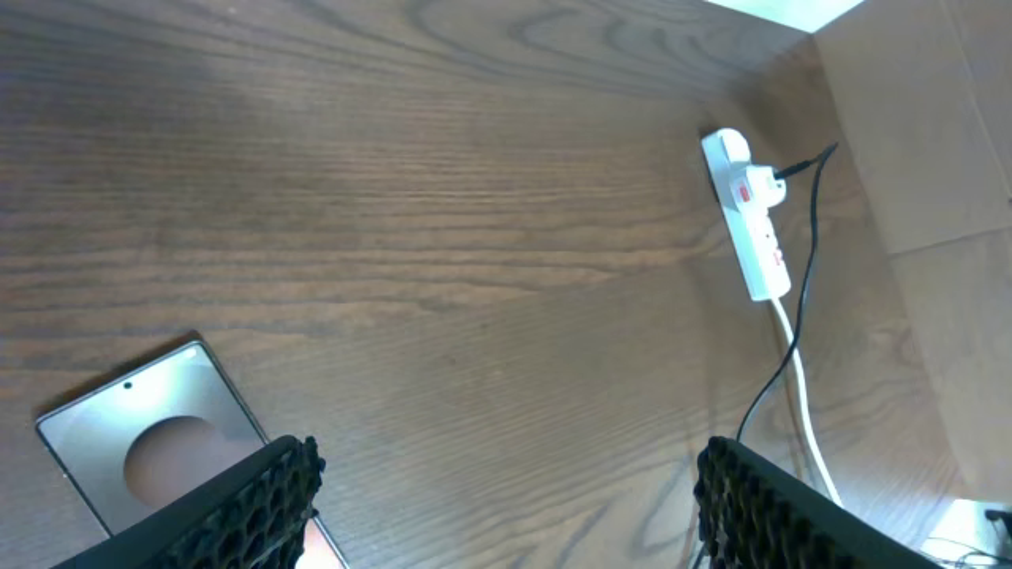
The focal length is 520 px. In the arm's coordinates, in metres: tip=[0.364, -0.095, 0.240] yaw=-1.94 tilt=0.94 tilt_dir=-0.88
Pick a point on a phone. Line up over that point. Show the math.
Phone: at (143, 440)
Where the gripper would land: (268, 457)
Error right in the image: about -0.062 m
Error up in the image: about 0.008 m
Image right, in the arm's axes = (cos(yaw), sin(yaw)) = (cos(-1.94), sin(-1.94)) = (-0.361, -0.933)
Image up, in the arm's axes = (-sin(yaw), cos(yaw)) = (0.933, -0.361)
Move = error right * image right + error up * image up = -0.062 * (-0.361, -0.933) + 0.008 * (0.933, -0.361) = (0.030, 0.055) m
Goal = tip + move = (0.364, -0.095) + (0.030, 0.055) = (0.394, -0.040) m
Distance to move = sqrt(0.030^2 + 0.055^2) = 0.063 m
Lined up already (within 0.02 m)? 0.063 >= 0.02, so no
